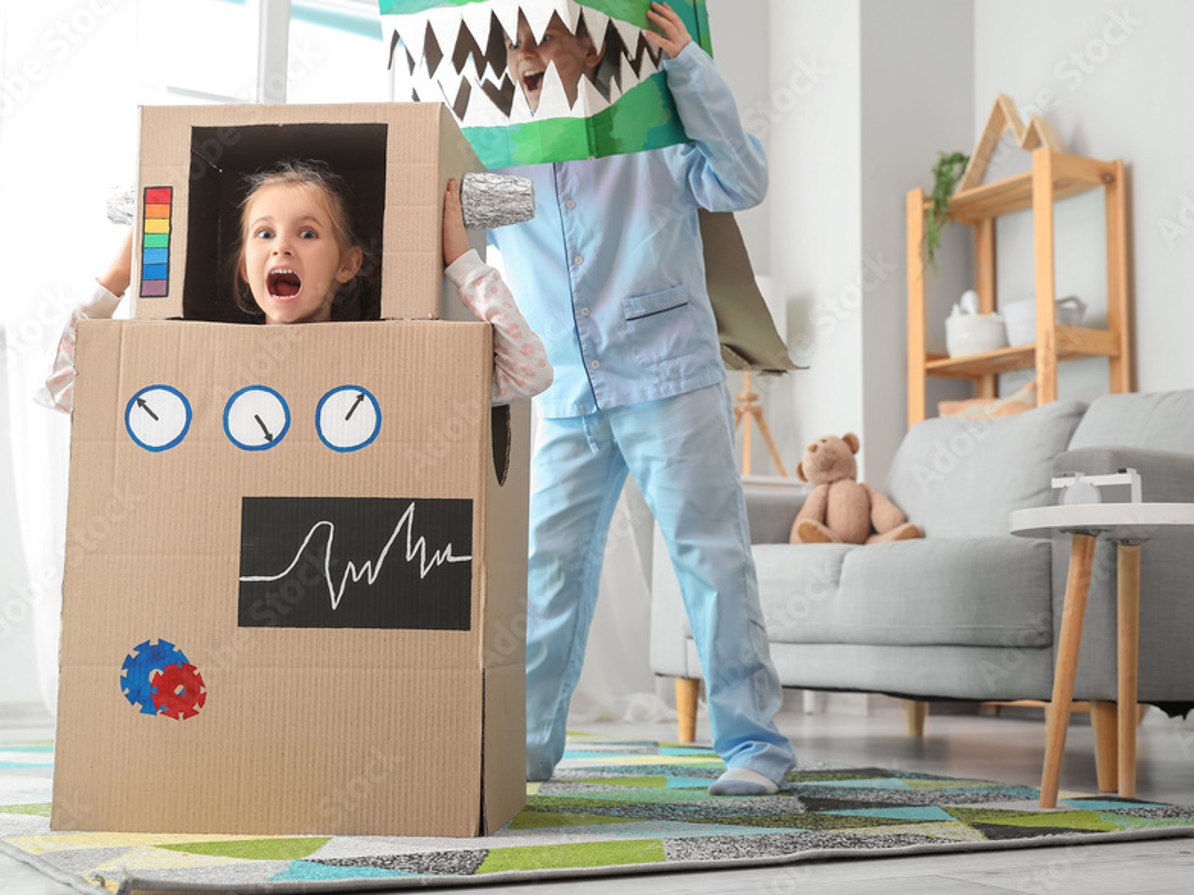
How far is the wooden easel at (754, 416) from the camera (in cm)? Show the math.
Endpoints: (744, 371), (780, 477)
True size ≈ 31.8 cm
Size in the image = √((780 − 744)² + (477 − 371)²) = 112 px
Focal length ≈ 1370 px
Distance = focal length × true size ÷ size in the image = 1370 × 31.8 ÷ 112 = 389.0 cm
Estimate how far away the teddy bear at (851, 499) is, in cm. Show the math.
Endpoints: (789, 535), (924, 535)
True size ≈ 29.1 cm
Size in the image = 924 − 789 = 135 px
Distance = focal length × true size ÷ size in the image = 1370 × 29.1 ÷ 135 = 295.3 cm
